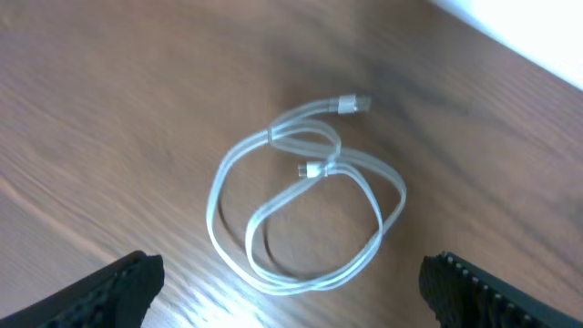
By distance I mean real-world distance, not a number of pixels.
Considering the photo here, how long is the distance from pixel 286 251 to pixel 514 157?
214mm

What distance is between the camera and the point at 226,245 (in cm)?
24.6

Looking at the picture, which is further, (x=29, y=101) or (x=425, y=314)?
(x=29, y=101)

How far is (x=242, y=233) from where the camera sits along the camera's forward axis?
0.812 feet

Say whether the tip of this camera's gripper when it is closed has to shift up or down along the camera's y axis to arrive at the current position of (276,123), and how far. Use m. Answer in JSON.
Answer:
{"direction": "up", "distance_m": 0.070}

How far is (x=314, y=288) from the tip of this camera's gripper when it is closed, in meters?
0.16

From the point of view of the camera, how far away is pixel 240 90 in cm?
26.5

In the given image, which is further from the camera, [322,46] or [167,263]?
[322,46]

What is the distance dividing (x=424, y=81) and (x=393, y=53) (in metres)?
0.04

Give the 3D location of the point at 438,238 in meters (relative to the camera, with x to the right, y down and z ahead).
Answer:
(0.122, 0.062, 0.247)

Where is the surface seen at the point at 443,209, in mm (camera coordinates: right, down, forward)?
(127, 38, 251)

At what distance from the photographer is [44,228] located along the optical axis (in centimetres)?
24.8

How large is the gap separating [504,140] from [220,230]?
259mm

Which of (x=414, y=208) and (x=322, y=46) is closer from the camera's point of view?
(x=414, y=208)

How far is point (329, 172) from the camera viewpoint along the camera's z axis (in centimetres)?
25.5

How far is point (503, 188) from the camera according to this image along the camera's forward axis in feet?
0.83

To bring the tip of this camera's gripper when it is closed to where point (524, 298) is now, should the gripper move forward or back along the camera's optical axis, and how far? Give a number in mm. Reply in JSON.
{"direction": "back", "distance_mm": 30}

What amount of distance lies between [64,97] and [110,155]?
0.07 metres

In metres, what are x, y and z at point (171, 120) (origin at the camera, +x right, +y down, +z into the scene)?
(-0.108, -0.039, 0.261)

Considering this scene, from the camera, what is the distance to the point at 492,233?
24.8 cm

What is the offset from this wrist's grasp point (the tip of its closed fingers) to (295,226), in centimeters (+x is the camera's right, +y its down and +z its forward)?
(0.3, 1.8, 15.3)

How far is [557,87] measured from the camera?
0.27 m

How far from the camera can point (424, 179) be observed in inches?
10.01

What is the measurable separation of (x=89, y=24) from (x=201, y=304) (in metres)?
0.27

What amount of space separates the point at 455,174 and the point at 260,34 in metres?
0.22
